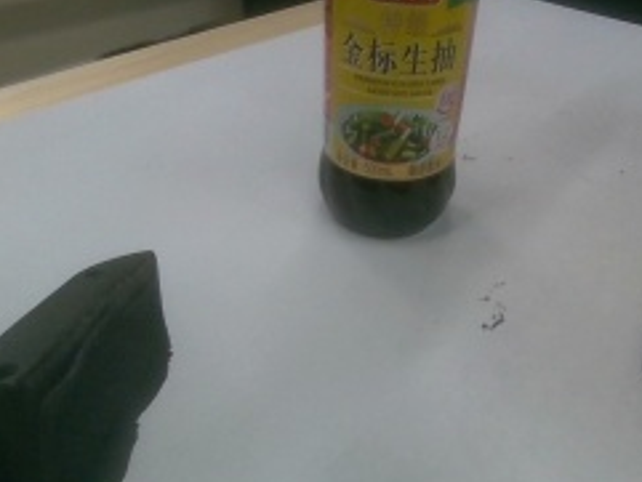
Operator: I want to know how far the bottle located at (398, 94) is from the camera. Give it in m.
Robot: 0.22
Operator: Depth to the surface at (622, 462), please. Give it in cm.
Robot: 18
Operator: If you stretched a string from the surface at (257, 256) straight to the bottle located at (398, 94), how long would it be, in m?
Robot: 0.10
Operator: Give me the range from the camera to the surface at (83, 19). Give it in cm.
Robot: 153
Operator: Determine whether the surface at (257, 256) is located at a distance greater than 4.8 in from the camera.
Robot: Yes
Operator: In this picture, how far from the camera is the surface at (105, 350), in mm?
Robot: 75
